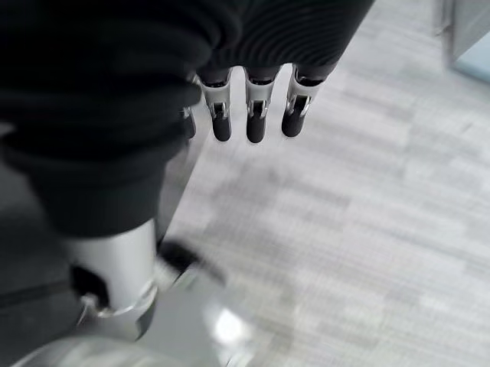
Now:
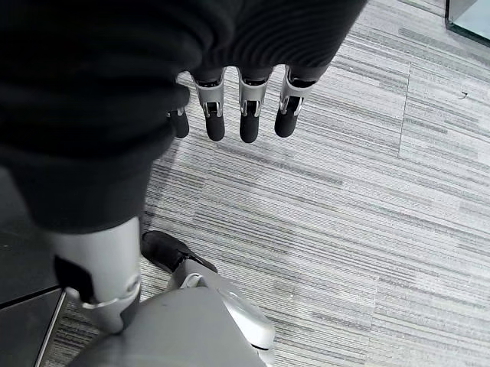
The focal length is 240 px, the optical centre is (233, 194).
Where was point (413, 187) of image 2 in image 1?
[417, 210]
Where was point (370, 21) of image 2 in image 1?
[376, 60]
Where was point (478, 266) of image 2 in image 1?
[483, 289]
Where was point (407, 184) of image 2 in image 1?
[412, 208]
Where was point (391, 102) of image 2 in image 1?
[395, 131]
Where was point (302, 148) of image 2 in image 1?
[312, 170]
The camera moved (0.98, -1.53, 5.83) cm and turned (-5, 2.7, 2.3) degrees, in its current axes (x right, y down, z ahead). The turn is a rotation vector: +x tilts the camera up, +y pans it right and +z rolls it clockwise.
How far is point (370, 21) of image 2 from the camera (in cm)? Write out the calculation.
Match in image 1: (376, 60)
Lens distortion: small
Corrected for the turn = (376, 60) rotated by (5, -2.7, -2.3) degrees = (362, 29)
Parallax in x = 362 − 370 = -8 px, too small to triangulate
Depth ≈ 66.1 cm
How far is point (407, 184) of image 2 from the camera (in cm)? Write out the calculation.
Match in image 1: (412, 208)
Lens distortion: small
Corrected for the turn = (412, 208) rotated by (5, -2.7, -2.3) degrees = (395, 180)
Parallax in x = 395 − 407 = -12 px
Pixels from centre = 395 − 233 = 162 px
Depth = (focal length × move right − pixels from centre × move ahead) / parallax = (240 × 0.98 − 162 × 5.83) / (-12) = (235.2 − 944.46) / (-12) = -709.26 / (-12) = 59.1 cm
